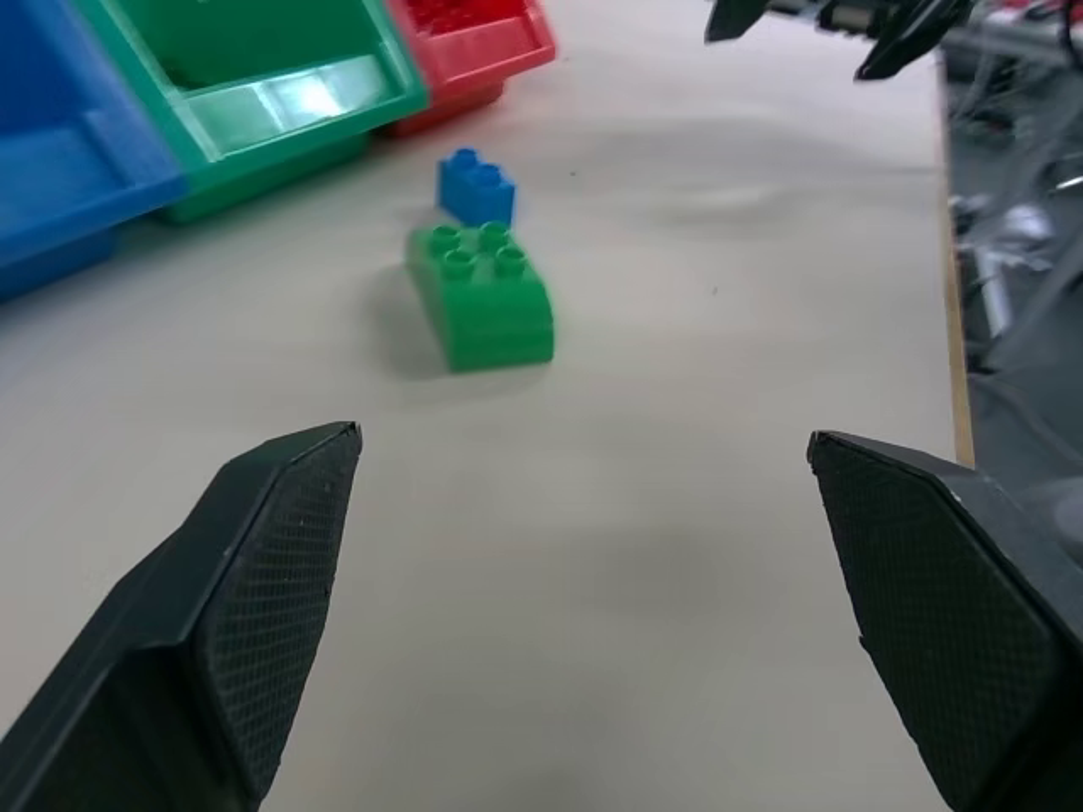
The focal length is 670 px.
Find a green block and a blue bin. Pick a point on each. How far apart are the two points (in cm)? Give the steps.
Green block: pixel (479, 283), depth ~ 19.3 cm
Blue bin: pixel (85, 164), depth ~ 17.1 cm
Difference in the image plane ~ 10.5 cm
Depth difference = 19.3 - 17.1 = 2.2 cm
Straight-line distance = sqrt(difference in the image plane**2 + depth difference**2) = sqrt(10.5**2 + 2.2**2) = 10.7 cm
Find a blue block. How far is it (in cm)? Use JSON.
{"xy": [476, 193], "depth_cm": 24.7}
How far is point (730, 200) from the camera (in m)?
0.309
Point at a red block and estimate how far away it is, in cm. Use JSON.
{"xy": [467, 43], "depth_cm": 30.8}
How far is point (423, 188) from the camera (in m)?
0.280
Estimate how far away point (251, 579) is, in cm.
6.4
